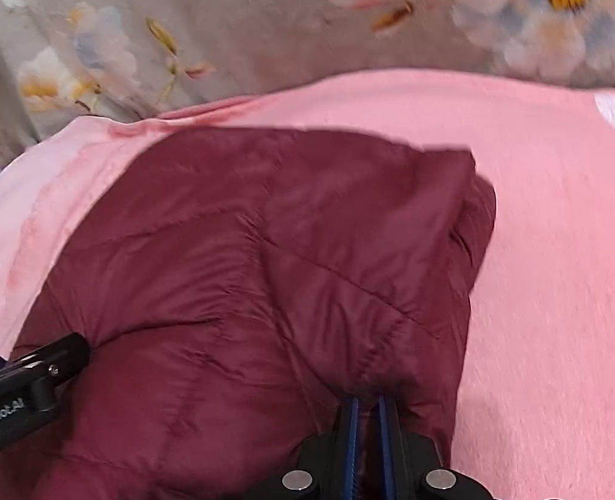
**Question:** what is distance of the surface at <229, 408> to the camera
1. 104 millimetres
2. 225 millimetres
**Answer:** 1

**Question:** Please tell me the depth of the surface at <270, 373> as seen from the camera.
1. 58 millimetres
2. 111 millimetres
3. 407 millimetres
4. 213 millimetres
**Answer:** 2

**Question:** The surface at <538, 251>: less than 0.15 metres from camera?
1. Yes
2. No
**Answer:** 2

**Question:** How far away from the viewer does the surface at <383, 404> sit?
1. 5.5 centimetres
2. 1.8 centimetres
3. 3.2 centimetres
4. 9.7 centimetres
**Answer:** 4

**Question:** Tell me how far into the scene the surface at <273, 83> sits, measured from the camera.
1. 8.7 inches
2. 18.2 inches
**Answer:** 2

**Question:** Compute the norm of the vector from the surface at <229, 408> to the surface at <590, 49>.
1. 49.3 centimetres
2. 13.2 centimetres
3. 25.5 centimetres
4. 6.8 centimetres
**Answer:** 1

